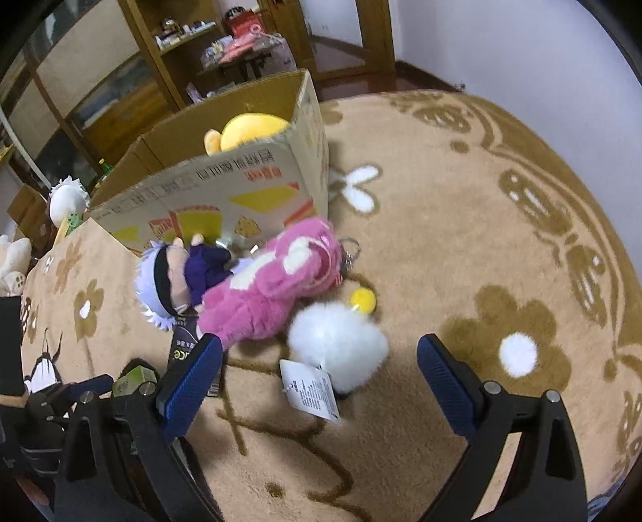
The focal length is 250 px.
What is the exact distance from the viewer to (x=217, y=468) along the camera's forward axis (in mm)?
140

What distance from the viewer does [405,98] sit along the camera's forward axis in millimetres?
327

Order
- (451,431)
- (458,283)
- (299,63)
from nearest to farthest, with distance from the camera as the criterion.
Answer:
(451,431)
(458,283)
(299,63)

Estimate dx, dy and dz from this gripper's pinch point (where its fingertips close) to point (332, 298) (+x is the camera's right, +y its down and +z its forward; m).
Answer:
(0.008, -0.012, 0.060)

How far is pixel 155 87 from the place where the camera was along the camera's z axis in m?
0.827

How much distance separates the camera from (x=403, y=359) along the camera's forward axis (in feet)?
0.514

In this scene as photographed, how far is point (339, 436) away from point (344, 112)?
0.399m

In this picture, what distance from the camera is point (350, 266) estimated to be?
7.82 inches

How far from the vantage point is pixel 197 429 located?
6.27 inches

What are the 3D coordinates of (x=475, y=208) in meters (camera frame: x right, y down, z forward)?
(0.145, -0.054, 0.195)

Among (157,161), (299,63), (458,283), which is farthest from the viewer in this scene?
(299,63)

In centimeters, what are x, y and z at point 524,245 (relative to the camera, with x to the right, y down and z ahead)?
(18.6, -1.9, 16.9)

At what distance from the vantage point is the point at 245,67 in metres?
1.054

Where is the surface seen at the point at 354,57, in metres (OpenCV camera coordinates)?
(0.272, -1.643, 1.421)

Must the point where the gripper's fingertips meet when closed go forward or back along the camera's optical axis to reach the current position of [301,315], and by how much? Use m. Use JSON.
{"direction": "forward", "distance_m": 0.019}

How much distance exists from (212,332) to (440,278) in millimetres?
168

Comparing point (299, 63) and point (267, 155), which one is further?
point (299, 63)

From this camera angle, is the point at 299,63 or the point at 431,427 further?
the point at 299,63

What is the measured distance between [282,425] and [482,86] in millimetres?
1579

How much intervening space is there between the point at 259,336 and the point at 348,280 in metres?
0.081

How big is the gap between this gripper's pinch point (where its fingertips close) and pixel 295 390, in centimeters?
5.7

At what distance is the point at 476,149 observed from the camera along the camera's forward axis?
9.11 inches

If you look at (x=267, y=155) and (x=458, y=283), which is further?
(x=458, y=283)

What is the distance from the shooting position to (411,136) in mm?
264

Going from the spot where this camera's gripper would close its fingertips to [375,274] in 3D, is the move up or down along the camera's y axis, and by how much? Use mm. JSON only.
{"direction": "up", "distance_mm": 30}

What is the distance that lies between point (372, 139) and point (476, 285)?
212 millimetres

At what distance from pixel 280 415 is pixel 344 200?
198 mm
